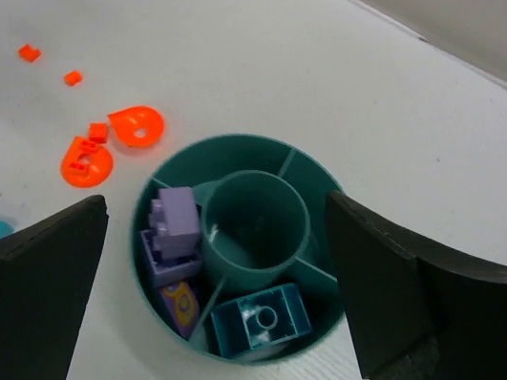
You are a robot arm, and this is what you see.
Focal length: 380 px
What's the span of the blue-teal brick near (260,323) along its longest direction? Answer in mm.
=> 58
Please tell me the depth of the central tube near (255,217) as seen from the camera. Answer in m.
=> 0.278
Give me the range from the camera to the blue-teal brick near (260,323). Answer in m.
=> 0.215
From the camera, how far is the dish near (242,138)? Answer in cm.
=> 28.3
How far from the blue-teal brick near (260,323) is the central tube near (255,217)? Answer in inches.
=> 3.2
